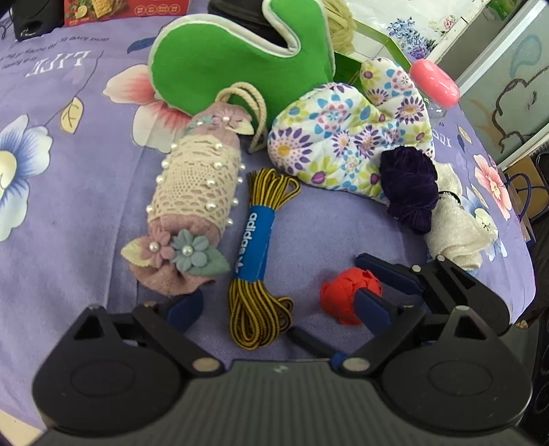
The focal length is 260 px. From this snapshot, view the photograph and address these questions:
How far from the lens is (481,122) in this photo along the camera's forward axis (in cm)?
72.4

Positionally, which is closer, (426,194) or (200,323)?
(200,323)

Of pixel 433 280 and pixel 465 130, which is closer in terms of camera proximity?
pixel 433 280

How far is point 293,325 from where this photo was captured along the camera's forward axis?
15.9cm

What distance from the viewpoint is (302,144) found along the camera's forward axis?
0.178 m

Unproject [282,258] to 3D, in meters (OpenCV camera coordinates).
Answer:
(0.000, 0.021, 0.178)

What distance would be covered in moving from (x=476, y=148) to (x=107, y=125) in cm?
69.7

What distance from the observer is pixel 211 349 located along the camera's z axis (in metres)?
0.133

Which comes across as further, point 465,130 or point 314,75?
point 465,130

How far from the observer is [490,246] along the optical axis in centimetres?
29.9

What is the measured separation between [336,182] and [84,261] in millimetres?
201

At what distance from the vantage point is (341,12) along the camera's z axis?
269 mm

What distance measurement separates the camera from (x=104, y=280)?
0.124 m

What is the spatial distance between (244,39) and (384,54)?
1.327ft

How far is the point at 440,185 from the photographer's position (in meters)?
0.255

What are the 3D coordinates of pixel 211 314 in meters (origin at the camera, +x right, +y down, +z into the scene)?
(-0.043, 0.052, 0.142)

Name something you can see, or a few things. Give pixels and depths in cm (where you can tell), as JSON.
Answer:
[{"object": "ball", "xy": [347, 294], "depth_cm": 15.7}, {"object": "lace pouch", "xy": [192, 202]}]

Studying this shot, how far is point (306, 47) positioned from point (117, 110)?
0.554 ft
